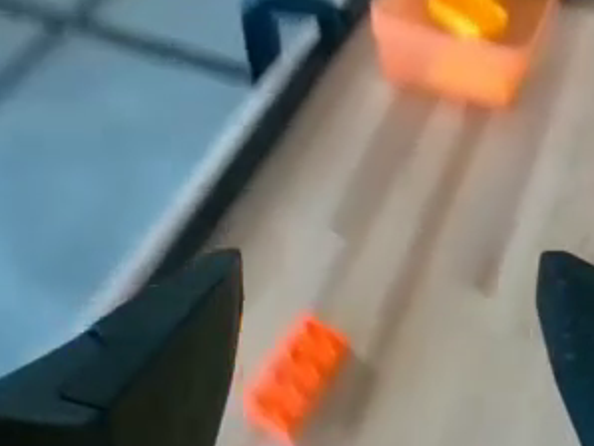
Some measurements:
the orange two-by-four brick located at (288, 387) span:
2.5 in
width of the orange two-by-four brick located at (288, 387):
1.3 in
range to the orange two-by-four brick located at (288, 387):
13.9 in
